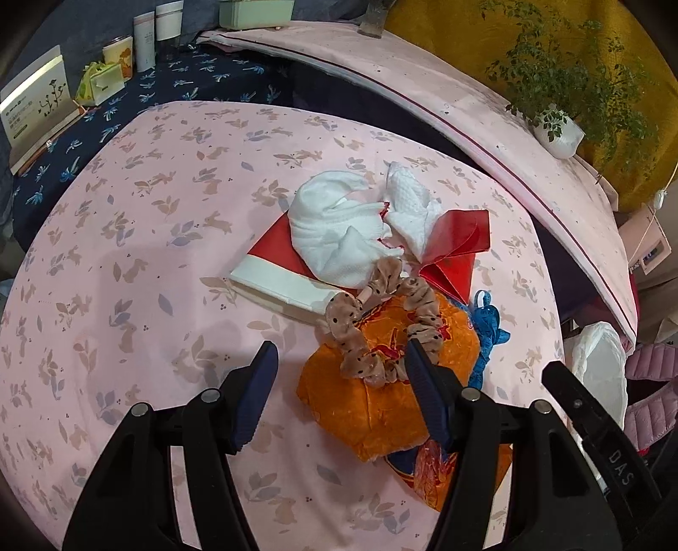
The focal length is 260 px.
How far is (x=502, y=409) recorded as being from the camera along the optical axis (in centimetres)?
6.7

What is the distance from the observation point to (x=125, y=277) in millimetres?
160

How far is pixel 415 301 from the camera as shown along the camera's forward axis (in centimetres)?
15.1

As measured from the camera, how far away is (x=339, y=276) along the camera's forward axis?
0.485 ft

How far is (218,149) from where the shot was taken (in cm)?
24.5

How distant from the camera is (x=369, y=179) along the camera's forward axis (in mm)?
266

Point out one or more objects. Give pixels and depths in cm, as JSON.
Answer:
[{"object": "tan dotted scrunchie", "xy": [382, 331], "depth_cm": 15.0}, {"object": "orange plastic bag", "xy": [382, 403], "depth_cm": 12.8}, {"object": "blue measuring tape", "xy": [487, 326], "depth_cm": 19.0}]

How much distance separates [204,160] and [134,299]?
0.16 meters

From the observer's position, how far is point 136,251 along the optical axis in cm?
17.2

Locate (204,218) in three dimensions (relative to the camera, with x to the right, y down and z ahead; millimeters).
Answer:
(-116, -48, 199)

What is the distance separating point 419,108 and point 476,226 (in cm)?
29.0

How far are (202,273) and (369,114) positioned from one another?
18.50 inches

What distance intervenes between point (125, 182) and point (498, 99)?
1.01 metres

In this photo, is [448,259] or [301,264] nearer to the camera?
[301,264]

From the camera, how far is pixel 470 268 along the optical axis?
223 mm

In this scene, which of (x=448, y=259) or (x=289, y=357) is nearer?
(x=289, y=357)

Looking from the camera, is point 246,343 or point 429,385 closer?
point 429,385

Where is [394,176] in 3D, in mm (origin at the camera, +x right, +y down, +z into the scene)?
(49, -88, 218)
